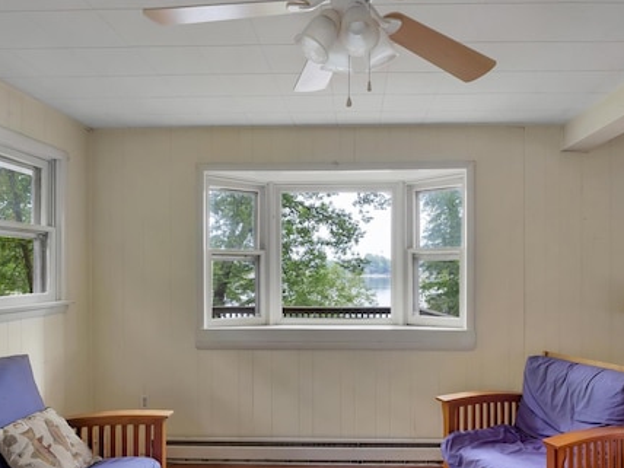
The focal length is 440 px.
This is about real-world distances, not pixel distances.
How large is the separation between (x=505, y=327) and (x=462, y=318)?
0.29 m

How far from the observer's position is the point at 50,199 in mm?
3044

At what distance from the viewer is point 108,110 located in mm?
2990

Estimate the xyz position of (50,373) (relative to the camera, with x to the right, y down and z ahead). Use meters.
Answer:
(-1.67, 0.90, 2.87)

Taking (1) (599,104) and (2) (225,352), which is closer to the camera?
(1) (599,104)

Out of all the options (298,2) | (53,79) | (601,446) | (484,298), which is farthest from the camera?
(484,298)

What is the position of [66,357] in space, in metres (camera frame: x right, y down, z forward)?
(-1.65, 0.84, 3.03)

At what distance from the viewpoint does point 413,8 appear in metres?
1.75

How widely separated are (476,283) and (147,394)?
2504 mm

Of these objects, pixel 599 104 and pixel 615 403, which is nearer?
pixel 615 403

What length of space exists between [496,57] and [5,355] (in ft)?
9.97

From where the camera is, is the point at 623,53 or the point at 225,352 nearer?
the point at 623,53

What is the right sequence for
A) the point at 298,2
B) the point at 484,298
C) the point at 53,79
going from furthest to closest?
the point at 484,298
the point at 53,79
the point at 298,2

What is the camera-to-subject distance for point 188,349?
321 centimetres

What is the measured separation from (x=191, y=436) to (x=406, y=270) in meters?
2.02

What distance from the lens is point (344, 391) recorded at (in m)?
3.10

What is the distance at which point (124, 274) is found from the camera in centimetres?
328

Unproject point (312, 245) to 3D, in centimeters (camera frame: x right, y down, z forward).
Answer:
(1, 10, 352)

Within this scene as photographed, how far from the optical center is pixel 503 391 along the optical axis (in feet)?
9.52

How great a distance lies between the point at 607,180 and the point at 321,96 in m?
2.10

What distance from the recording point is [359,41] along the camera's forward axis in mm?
1311

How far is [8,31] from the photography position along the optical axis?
2.05 m

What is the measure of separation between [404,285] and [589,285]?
130cm
